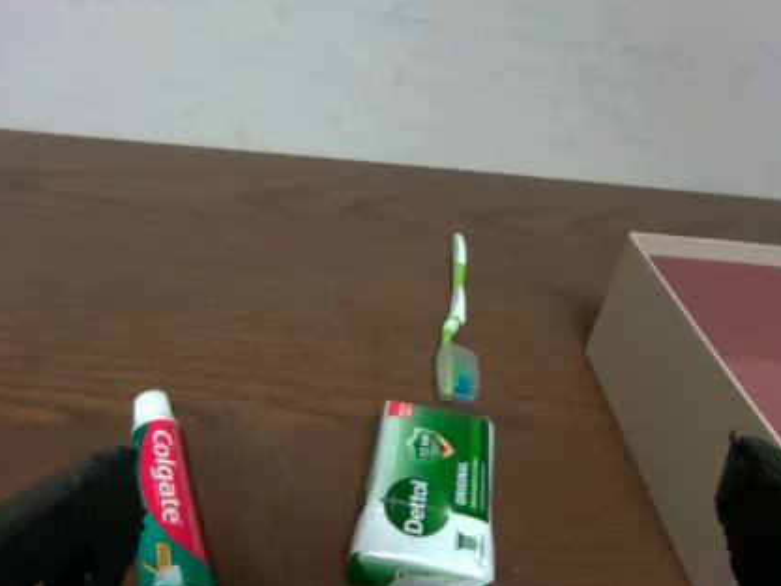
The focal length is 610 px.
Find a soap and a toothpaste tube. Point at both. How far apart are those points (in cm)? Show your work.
Soap: pixel (424, 528), depth ≈ 24.3 cm
Toothpaste tube: pixel (175, 570), depth ≈ 22.8 cm
Gap across the image ≈ 9.5 cm
Depth gap = 24.3 - 22.8 = 1.5 cm
Straight-line distance = sqrt(gap across the image^2 + depth gap^2) = sqrt(9.5^2 + 1.5^2) = 9.6 cm
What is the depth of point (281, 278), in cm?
42.8
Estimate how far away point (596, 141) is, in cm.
63.3
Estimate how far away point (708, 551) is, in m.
0.26
